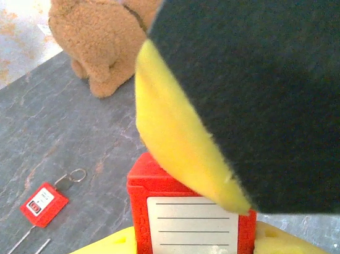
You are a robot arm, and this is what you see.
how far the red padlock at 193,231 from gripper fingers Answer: Roughly 2.5cm.
